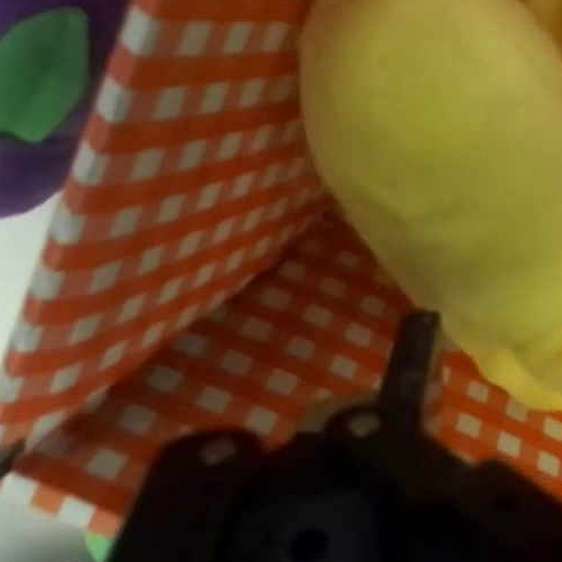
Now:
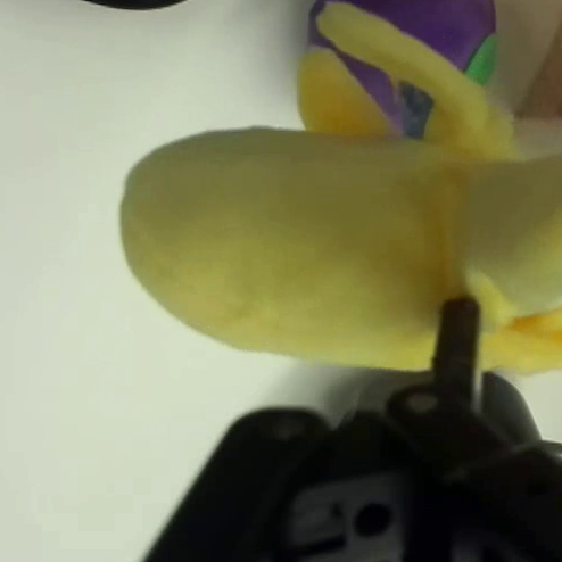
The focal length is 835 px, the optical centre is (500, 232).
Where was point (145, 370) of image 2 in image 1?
out of view
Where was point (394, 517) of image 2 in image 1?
on the gripper
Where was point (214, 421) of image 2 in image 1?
out of view
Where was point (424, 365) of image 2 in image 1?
moved
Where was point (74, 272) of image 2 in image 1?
out of view
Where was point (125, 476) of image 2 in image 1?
out of view
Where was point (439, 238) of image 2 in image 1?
moved
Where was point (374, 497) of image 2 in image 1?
on the gripper
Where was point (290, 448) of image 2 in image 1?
on the gripper
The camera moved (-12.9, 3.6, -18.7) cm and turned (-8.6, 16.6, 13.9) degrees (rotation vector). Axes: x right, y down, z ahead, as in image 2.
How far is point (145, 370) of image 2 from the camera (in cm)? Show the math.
Same point in image 1: out of view, so can't triangulate
Depth by eye ≈ 38.9 cm
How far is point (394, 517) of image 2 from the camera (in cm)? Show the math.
Same point in image 1: it moves with the camera, so can't triangulate
Depth by eye ≈ 11.7 cm
